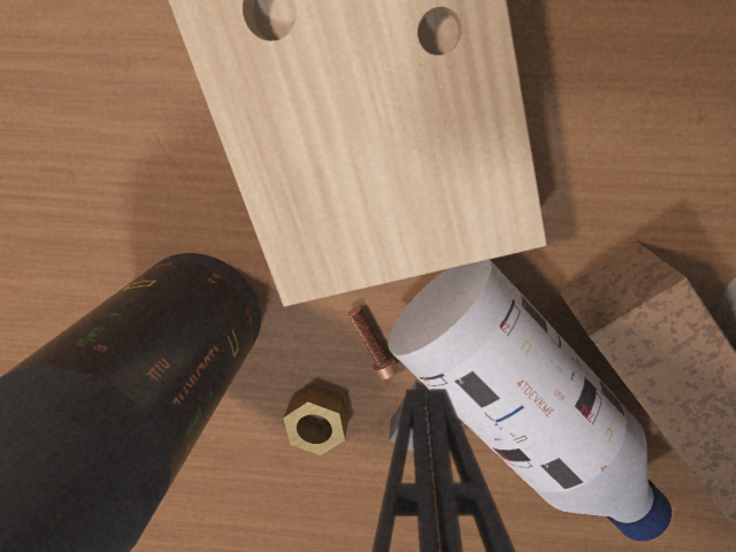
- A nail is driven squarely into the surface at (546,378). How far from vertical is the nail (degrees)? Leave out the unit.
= 36
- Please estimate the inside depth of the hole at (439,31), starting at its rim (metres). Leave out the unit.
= 0.013
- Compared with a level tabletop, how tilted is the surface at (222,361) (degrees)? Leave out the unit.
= 90
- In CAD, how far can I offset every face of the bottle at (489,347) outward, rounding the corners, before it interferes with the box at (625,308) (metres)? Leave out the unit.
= 0.006
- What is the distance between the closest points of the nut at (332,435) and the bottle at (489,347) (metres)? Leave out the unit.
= 0.058
